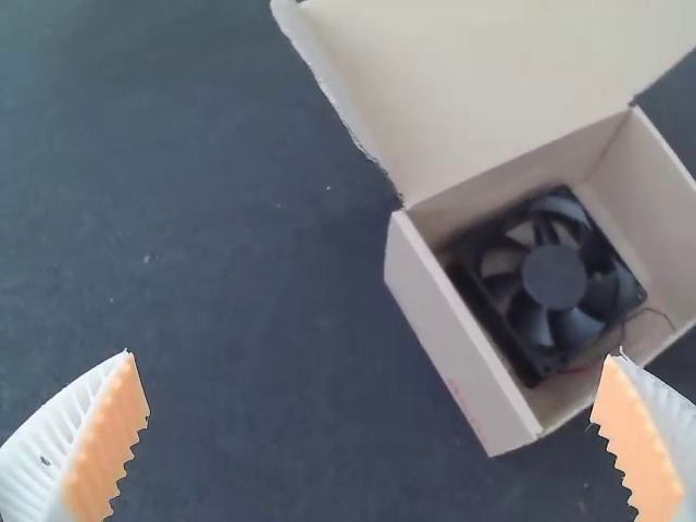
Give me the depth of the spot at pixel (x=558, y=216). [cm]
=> ~35.7 centimeters
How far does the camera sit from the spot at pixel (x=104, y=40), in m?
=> ~0.439 meters
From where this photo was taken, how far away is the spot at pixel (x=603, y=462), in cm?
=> ~33.1 centimeters
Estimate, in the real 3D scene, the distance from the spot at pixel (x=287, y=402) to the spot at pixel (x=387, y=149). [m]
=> ~0.154 meters
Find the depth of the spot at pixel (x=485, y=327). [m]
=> ~0.357 meters
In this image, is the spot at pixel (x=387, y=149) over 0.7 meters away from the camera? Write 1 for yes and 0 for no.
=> 0
